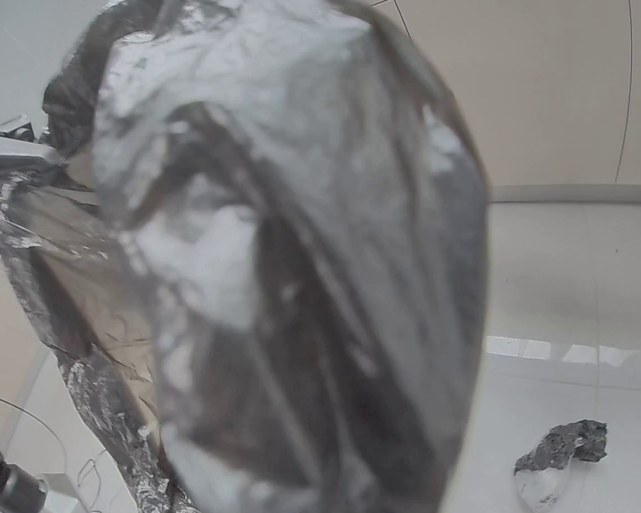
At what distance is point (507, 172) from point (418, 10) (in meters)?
0.38

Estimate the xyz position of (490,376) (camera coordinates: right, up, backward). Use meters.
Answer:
(0.339, -0.232, -0.504)

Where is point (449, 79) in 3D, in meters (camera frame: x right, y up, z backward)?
(0.241, 0.322, -0.464)

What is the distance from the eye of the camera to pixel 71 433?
3.250 ft

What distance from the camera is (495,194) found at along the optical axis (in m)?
0.70

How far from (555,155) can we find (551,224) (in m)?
0.19

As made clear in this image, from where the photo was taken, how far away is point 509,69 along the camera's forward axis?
40.1 centimetres

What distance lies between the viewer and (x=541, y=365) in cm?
46.5

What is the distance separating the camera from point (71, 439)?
96.0 cm

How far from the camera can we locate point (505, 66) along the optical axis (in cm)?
40.2

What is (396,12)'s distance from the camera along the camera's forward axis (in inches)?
15.56

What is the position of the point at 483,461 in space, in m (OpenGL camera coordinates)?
(0.302, -0.363, -0.416)

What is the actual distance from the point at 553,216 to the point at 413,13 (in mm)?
564

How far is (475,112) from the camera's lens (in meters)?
0.50

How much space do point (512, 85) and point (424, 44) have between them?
0.17m

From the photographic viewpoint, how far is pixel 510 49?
0.37m
